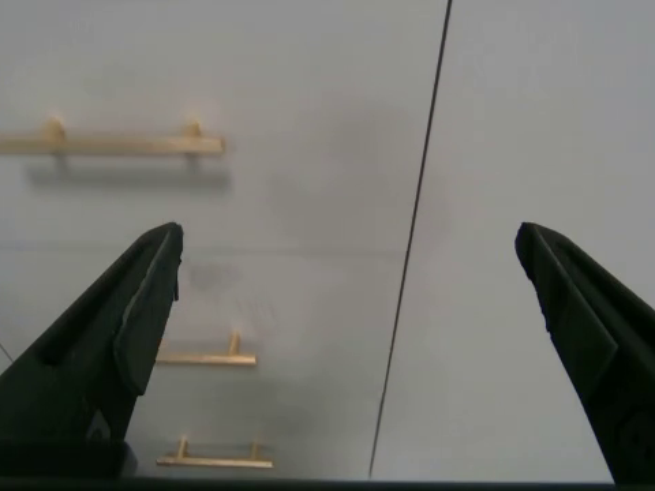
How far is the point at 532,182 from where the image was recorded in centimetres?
31.3

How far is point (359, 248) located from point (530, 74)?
16.6cm

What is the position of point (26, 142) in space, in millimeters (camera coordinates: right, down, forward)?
(-174, -59, 251)

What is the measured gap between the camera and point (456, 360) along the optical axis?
46.4cm

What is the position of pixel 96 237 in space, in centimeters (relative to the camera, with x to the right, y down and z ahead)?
(-17.7, -0.6, 33.5)

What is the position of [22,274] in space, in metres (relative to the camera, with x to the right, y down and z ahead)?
(-0.252, 0.024, 0.360)

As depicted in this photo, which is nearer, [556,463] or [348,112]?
[348,112]

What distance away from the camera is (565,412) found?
1.807 ft

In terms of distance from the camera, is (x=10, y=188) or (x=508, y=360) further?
(x=508, y=360)

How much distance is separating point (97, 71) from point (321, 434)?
49.1 centimetres

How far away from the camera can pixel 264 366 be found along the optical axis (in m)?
0.461

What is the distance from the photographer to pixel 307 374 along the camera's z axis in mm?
476

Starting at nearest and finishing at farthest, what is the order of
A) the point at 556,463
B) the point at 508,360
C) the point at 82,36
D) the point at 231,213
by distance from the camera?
the point at 82,36 < the point at 231,213 < the point at 508,360 < the point at 556,463

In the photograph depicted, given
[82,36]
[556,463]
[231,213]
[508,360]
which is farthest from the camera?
[556,463]

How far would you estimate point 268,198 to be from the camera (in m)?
0.315

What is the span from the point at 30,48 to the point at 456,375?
1.518 feet

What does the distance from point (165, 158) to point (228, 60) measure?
3.17 inches

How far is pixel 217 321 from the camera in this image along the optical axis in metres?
0.409

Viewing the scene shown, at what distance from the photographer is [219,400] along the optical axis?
51.0 cm

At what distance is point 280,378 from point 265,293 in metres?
0.139

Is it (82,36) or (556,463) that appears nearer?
(82,36)

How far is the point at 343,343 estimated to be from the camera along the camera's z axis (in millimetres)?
436

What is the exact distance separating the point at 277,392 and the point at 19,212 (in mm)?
313
